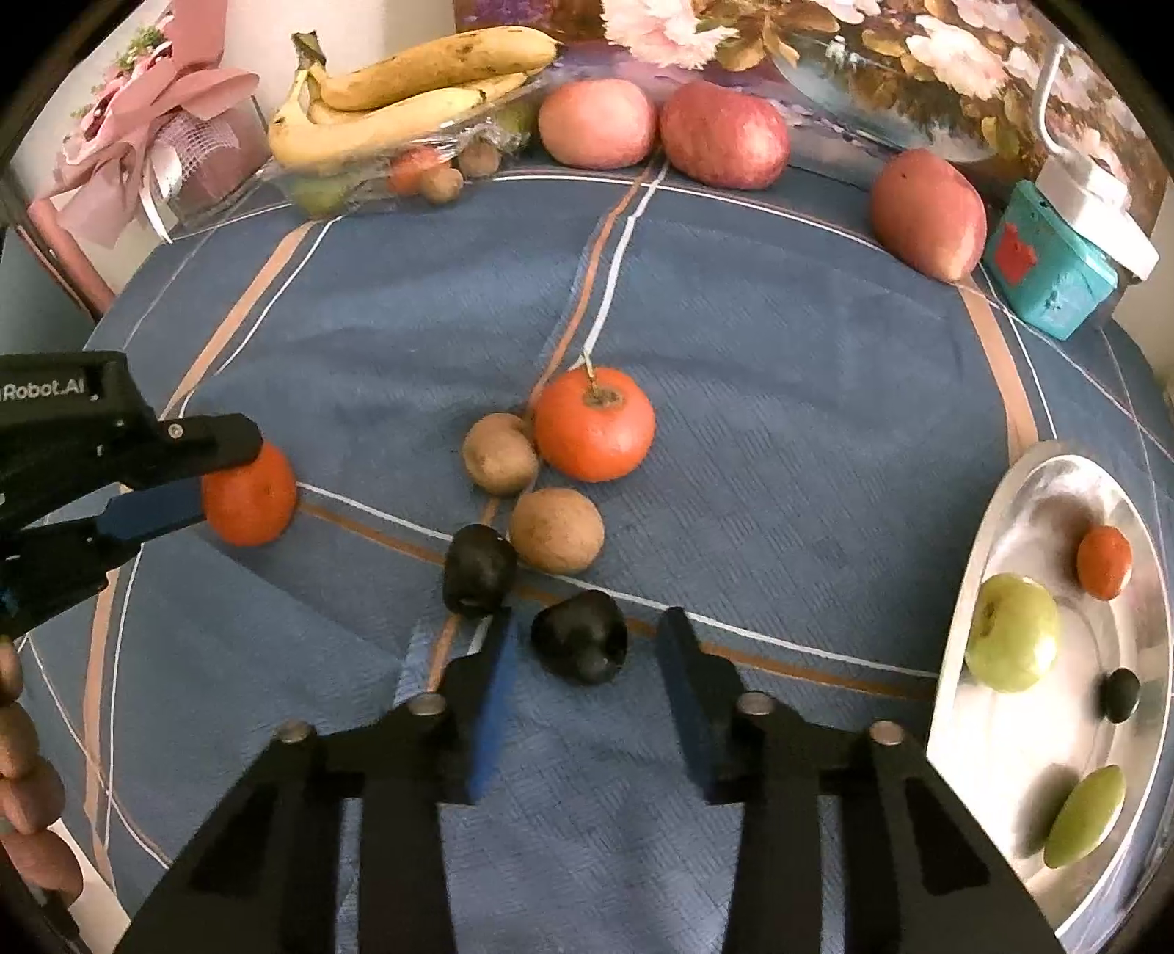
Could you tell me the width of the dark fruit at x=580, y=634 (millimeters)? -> roughly 25 mm
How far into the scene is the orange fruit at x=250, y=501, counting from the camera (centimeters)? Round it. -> roughly 12 cm
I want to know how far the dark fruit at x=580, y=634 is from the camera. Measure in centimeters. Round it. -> roughly 11 cm
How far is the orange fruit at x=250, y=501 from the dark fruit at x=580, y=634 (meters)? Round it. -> roughly 0.12 m
